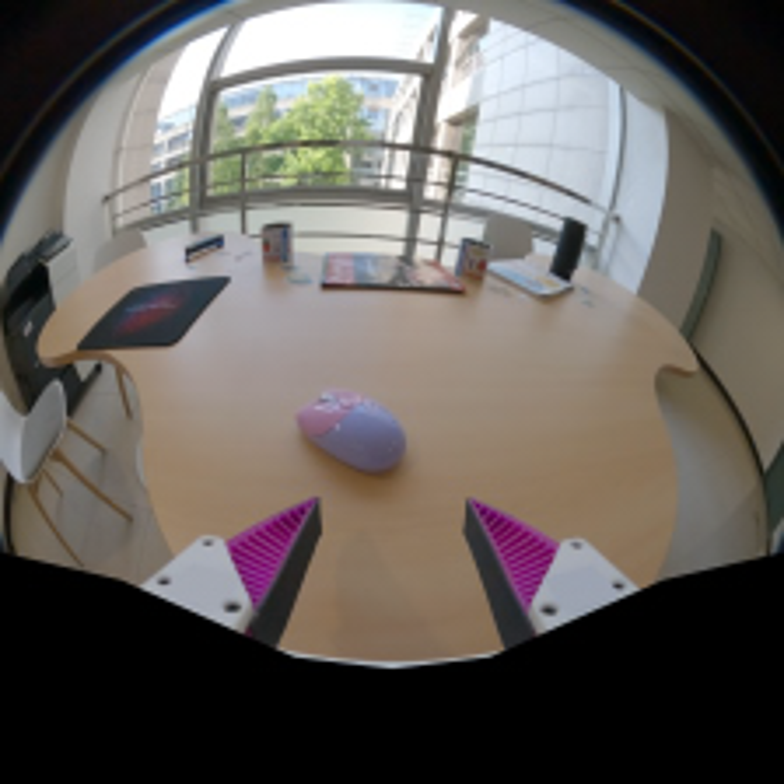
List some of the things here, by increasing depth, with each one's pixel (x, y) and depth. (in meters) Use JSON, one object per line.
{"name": "purple pink computer mouse", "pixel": [355, 428], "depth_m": 0.242}
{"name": "black mouse pad", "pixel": [159, 313], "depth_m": 0.409}
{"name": "white tray", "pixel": [523, 274], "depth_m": 0.721}
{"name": "white chair", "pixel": [509, 236], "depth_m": 1.425}

